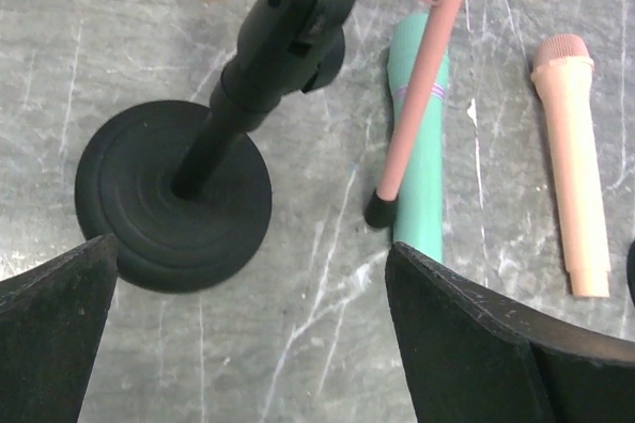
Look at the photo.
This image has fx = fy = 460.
the teal-green microphone at (419, 209) left/right of gripper: Right
fingertip closer (the pale yellow microphone at (564, 65) or the black round-based stand at (189, 238)): The black round-based stand
fingertips to the teal-green microphone at (419, 209) along approach axis: 4 inches
